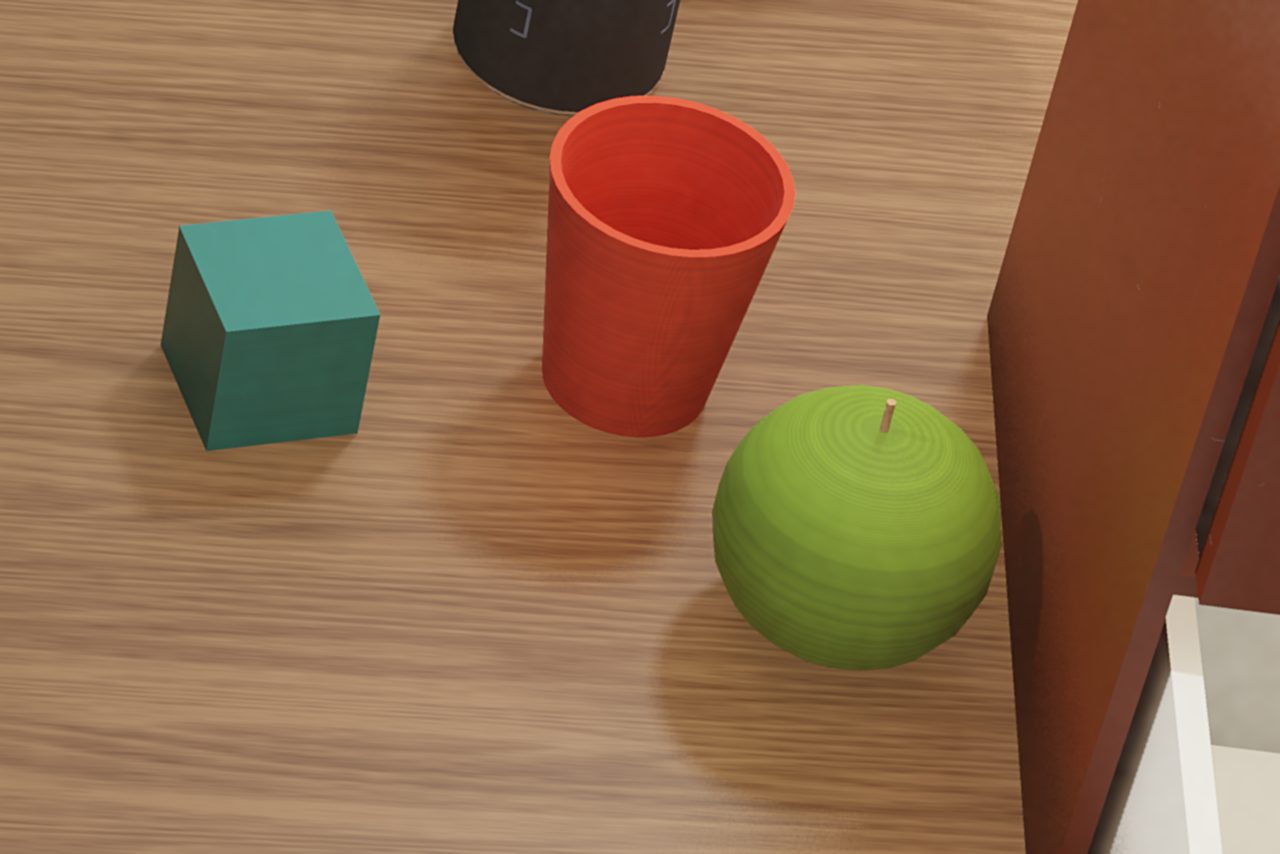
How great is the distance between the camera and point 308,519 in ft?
5.024

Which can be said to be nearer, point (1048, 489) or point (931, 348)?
point (1048, 489)

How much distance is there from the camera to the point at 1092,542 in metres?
1.450

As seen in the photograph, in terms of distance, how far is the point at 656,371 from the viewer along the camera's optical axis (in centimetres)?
155.9

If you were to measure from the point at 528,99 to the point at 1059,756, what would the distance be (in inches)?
12.61

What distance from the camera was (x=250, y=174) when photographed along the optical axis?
163.7 cm

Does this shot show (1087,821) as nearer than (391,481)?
Yes

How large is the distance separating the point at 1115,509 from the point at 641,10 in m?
0.299

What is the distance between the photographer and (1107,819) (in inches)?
56.93

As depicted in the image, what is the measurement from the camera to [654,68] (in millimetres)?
1685

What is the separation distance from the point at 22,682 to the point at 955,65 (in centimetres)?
41.7

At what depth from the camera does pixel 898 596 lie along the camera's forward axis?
1.480 metres

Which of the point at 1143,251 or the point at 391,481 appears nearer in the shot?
the point at 1143,251

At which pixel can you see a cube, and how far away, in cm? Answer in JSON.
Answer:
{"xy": [269, 330], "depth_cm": 152.1}

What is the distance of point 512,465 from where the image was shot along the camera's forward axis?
1.562 metres

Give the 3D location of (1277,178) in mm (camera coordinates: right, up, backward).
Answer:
(148, 58, -1293)

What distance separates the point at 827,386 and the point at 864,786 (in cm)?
16.1

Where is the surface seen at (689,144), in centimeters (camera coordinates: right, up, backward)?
(1.4, 8.0, -157.7)
